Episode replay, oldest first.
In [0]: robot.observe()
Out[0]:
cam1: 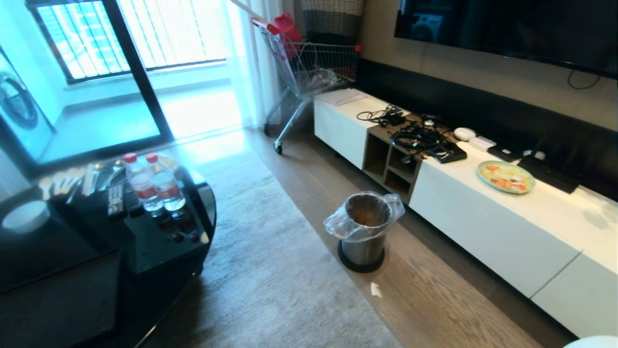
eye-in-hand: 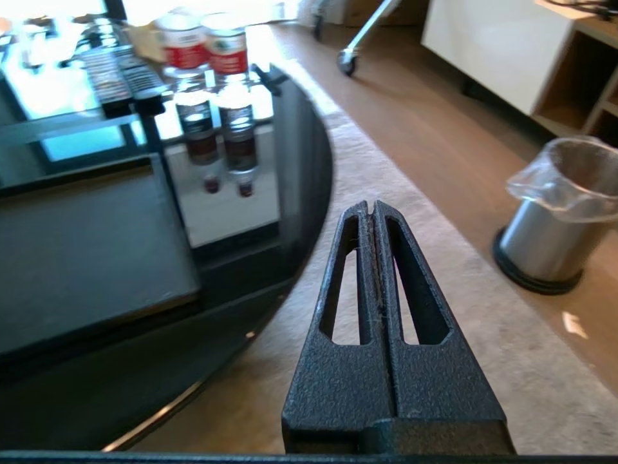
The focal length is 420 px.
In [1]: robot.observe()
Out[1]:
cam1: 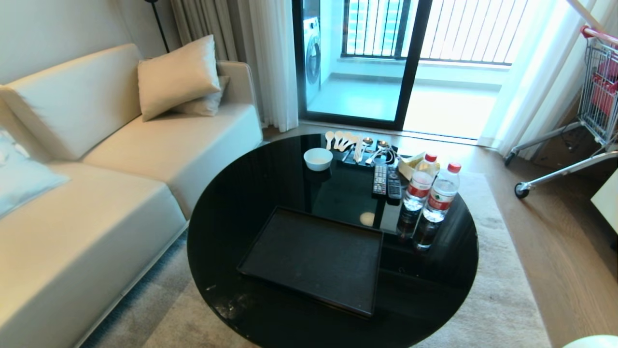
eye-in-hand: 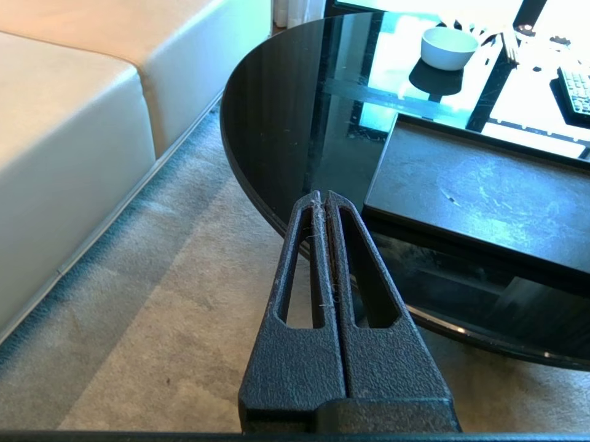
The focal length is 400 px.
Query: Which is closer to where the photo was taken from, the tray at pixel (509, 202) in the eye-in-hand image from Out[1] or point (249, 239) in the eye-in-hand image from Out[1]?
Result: The tray at pixel (509, 202) in the eye-in-hand image from Out[1]
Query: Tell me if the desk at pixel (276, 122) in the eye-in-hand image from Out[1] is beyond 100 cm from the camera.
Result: No
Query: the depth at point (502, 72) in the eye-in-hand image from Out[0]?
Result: 137.9 cm
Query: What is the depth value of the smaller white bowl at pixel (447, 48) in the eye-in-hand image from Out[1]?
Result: 86.6 cm
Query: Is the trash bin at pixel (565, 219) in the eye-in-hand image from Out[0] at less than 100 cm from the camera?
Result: Yes
